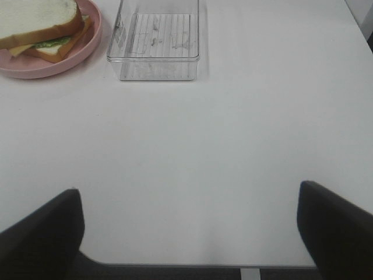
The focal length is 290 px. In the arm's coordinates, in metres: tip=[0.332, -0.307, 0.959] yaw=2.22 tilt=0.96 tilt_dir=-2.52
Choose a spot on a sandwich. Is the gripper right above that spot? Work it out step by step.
Sandwich: at (41, 26)
Where the gripper would land: (173, 279)
Gap right in the image ≈ -0.204 m
Gap up in the image ≈ 0.338 m
Image right, in the arm's axes = (cos(yaw), sin(yaw)) = (cos(2.22), sin(2.22)) = (-0.605, 0.797)
Image up, in the arm's axes = (-sin(yaw), cos(yaw)) = (-0.797, -0.605)
Move = gap right · image right + gap up · image up = -0.204 · (-0.605, 0.797) + 0.338 · (-0.797, -0.605) = (-0.146, -0.367) m
New position = tip + move = (0.332, -0.307) + (-0.146, -0.367) = (0.186, -0.674) m
Distance to move = √((-0.146)² + (-0.367)²) = 0.395 m
Lined up (within 0.02 m)? 0.395 ≥ 0.02, so no
